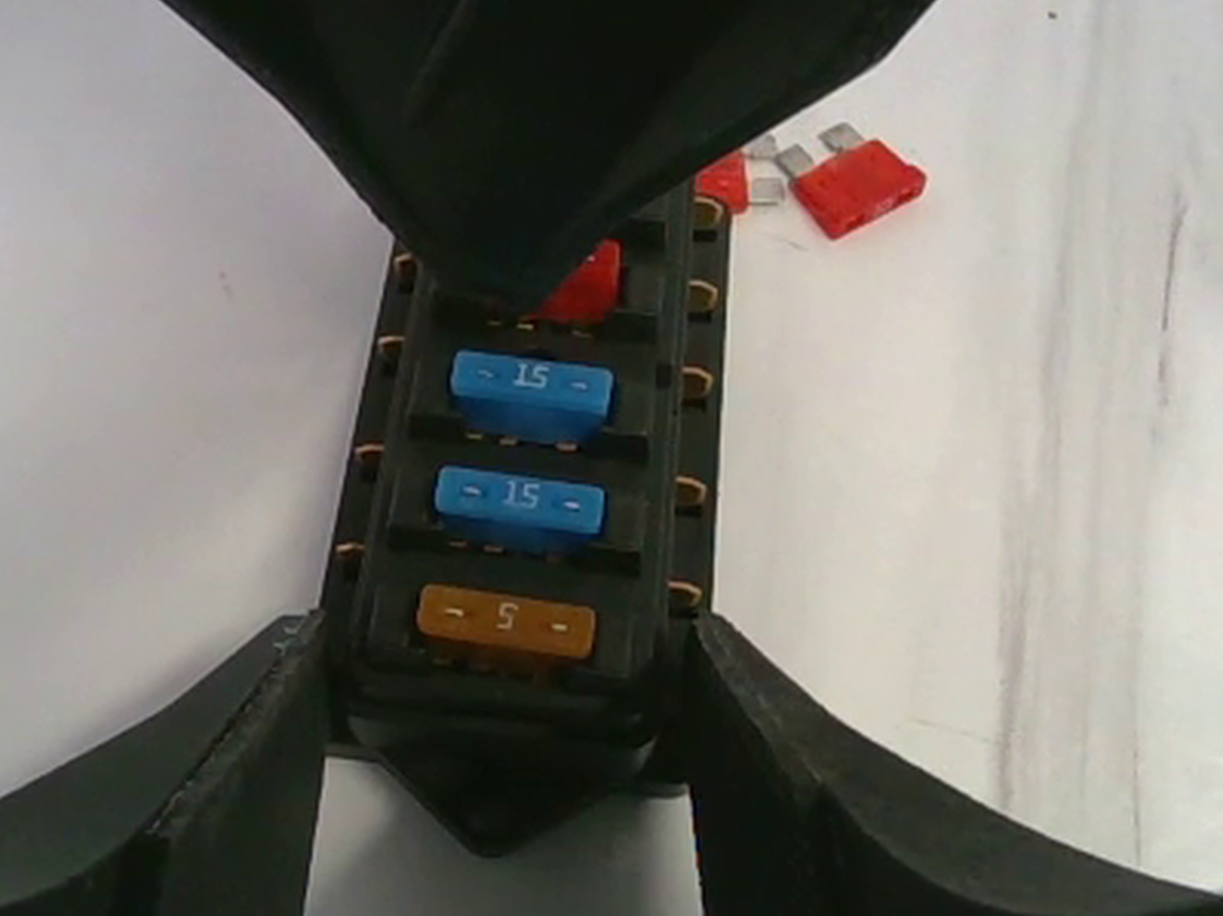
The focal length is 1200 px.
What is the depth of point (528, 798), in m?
0.148
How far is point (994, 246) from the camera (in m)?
0.194
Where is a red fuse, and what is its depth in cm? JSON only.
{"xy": [856, 185], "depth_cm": 19.4}
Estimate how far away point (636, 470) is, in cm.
14.4
